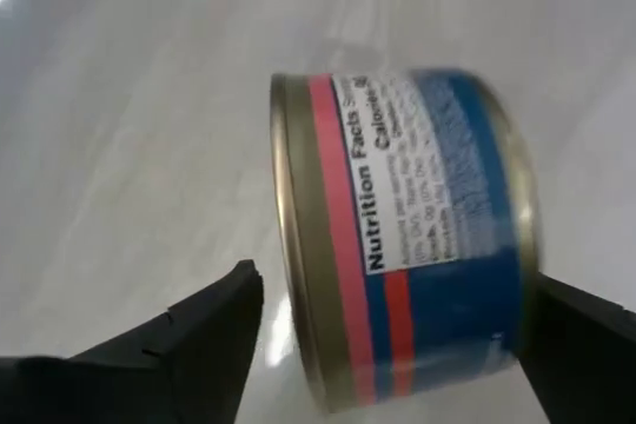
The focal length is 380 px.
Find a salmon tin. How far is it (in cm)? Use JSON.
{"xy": [404, 181], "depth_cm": 7.2}
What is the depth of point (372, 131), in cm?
7.5
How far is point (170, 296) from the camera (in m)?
0.150
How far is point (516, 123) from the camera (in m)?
0.164
